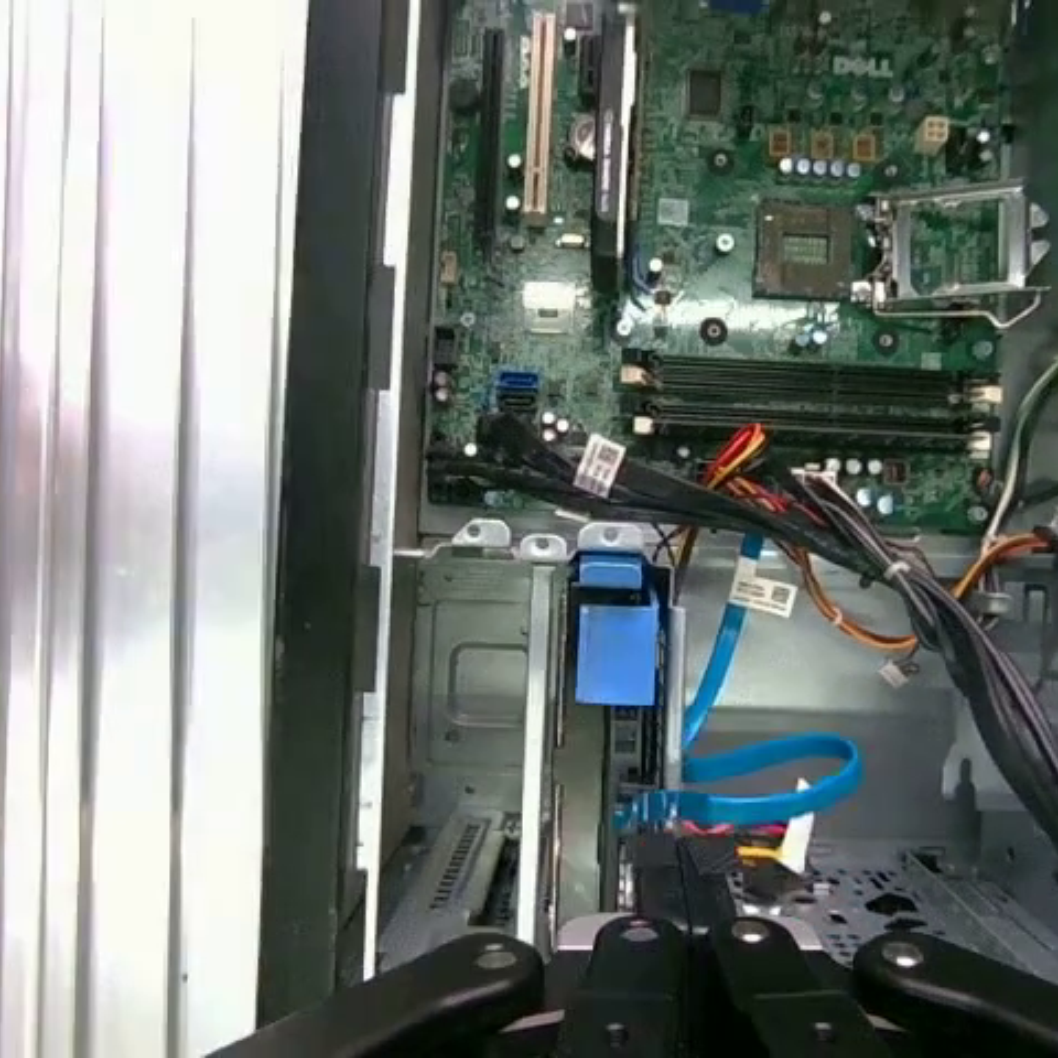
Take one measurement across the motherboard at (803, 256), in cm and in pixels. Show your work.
True size: about 24.6 cm
Edges: (439, 233), (1026, 271)
Apparent size = sqrt((1026 - 439)^2 + (271 - 233)^2) = 588 px
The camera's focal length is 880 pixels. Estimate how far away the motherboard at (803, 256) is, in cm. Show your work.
Distance from the camera = focal length * true size / apparent size = 880 * 24.6 / 588 = 36.8 cm
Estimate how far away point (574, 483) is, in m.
0.305
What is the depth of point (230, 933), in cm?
38.5
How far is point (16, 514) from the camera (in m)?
0.382
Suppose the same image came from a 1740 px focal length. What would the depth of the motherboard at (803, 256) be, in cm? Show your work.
Distance from the camera = focal length * true size / apparent size = 1740 * 24.6 / 588 = 72.8 cm
